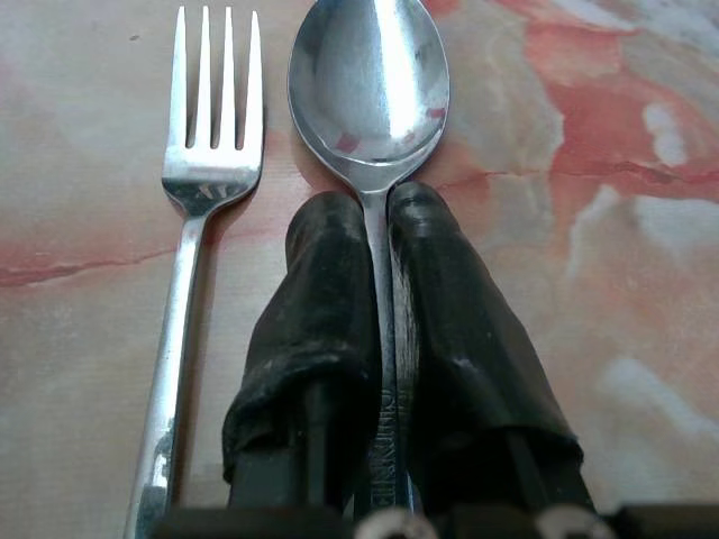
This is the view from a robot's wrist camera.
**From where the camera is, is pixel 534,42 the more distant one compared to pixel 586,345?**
yes

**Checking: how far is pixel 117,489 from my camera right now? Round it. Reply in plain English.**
Maybe 3 inches.

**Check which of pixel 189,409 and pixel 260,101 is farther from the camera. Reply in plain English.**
It's pixel 260,101.

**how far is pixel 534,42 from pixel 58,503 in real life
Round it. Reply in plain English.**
Looks like 7 inches.

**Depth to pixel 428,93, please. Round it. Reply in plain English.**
The camera is 5 inches from pixel 428,93.

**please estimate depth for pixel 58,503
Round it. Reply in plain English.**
Estimated at 3 inches.

